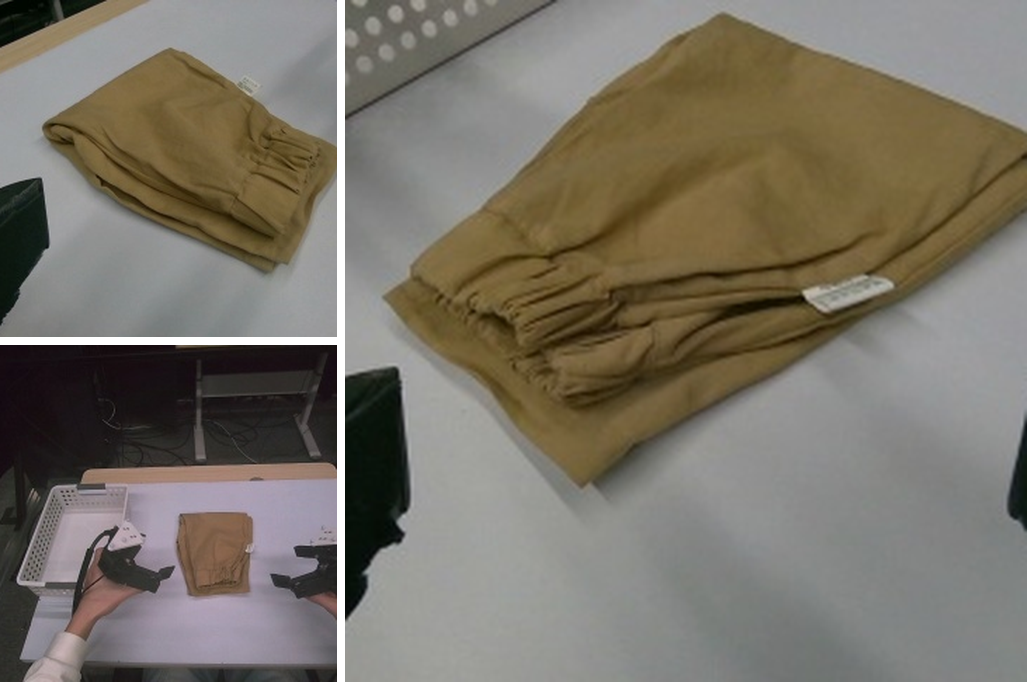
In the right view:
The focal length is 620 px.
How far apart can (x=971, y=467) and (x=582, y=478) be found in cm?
12.0

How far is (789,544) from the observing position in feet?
0.615

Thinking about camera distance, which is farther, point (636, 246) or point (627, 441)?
point (636, 246)

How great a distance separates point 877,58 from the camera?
12.87 inches

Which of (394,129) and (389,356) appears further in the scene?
(394,129)

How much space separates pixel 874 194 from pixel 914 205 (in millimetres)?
17

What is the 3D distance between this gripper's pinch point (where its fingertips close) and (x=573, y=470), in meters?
0.096

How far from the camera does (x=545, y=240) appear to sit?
0.765 ft

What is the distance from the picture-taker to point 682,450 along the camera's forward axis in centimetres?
20.9

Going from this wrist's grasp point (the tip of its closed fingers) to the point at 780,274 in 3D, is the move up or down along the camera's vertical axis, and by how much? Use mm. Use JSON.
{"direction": "up", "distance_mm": 30}

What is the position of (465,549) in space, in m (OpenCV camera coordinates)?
(-0.072, 0.068, 0.196)

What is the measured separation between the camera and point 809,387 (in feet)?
0.715

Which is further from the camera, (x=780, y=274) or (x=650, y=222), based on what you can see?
(x=650, y=222)

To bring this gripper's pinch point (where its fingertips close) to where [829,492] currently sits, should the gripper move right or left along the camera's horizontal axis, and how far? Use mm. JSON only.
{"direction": "right", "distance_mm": 43}

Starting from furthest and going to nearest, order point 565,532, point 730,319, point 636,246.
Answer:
point 636,246, point 730,319, point 565,532

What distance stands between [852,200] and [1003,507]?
0.124 metres

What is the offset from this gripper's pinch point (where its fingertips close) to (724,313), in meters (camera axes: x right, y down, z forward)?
(0.012, -0.016, 0.106)

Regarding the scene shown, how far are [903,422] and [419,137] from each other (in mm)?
289

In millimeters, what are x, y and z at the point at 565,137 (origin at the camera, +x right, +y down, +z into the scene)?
(-56, -93, 279)

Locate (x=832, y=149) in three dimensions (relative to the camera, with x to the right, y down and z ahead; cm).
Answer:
(6.3, -8.3, 27.3)

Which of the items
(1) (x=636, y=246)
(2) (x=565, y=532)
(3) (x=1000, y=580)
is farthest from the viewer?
(1) (x=636, y=246)

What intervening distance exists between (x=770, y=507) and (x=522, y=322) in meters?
0.097

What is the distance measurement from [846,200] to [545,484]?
6.20 inches

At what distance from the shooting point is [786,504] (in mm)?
195

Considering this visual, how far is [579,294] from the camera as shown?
0.677 feet

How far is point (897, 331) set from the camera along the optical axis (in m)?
0.228

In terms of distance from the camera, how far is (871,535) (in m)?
0.186
